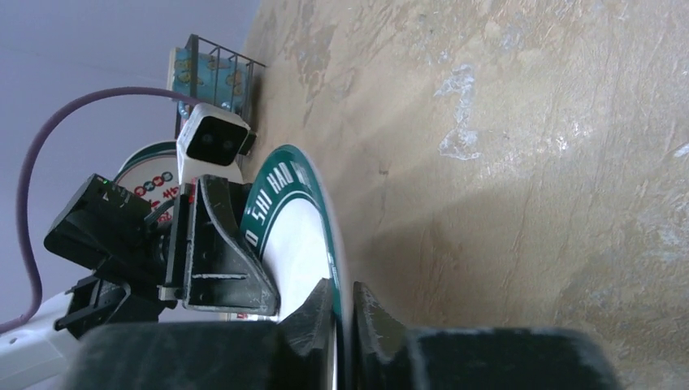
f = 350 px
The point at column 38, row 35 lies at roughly 716 millimetres from the camera.
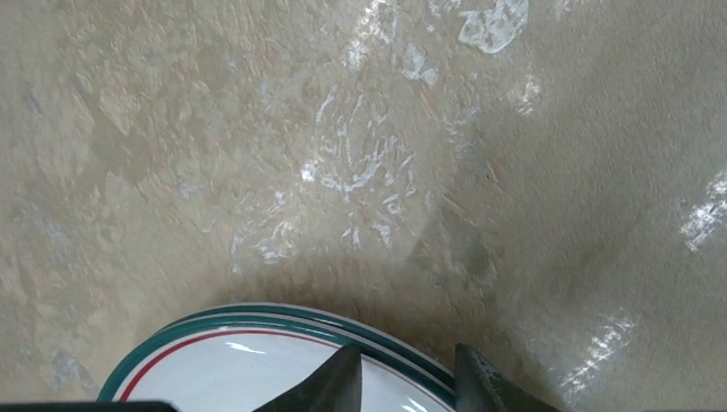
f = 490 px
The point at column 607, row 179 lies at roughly 133 millimetres from the camera.
